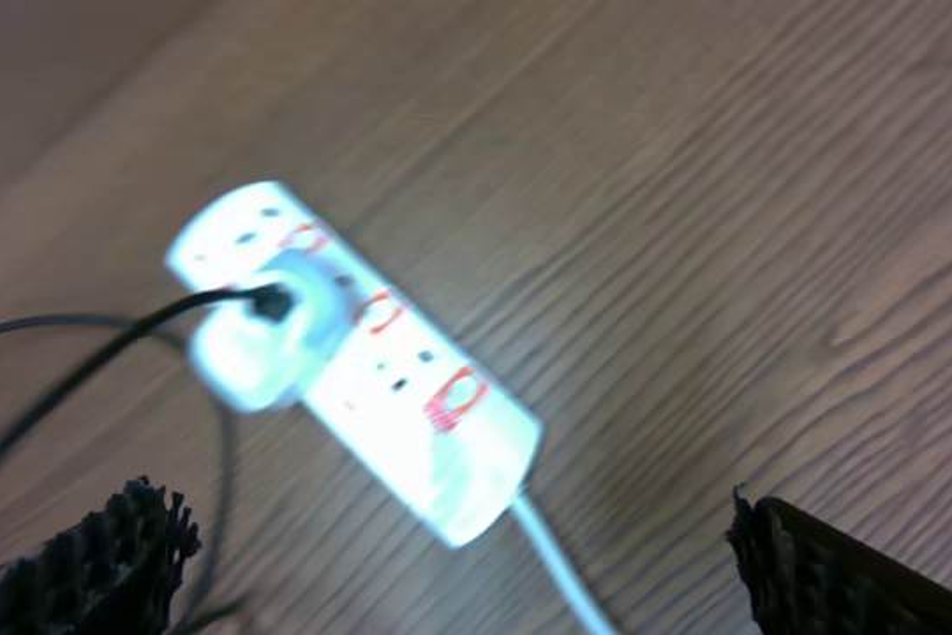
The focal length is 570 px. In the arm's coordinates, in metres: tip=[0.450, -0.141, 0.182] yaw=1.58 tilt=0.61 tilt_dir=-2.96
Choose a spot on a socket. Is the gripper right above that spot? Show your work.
Socket: pixel (395, 388)
Spot straight below the gripper: (516, 457)
Offset right in the picture ≈ -0.055 m
Offset up in the picture ≈ 0.030 m
Picture right, in the arm's axes = (cos(yaw), sin(yaw)) = (cos(1.58), sin(1.58)) = (-0.009, 1.000)
Picture up, in the arm's axes = (-sin(yaw), cos(yaw)) = (-1.000, -0.009)
Move = offset right × picture right + offset up × picture up = -0.055 × (-0.009, 1.000) + 0.030 × (-1.000, -0.009) = (-0.030, -0.055) m
New position = tip + move = (0.450, -0.141) + (-0.030, -0.055) = (0.420, -0.196) m
Length of the move = √((-0.030)² + (-0.055)²) = 0.063 m
Lined up (within 0.02 m)? 0.063 ≥ 0.02, so no
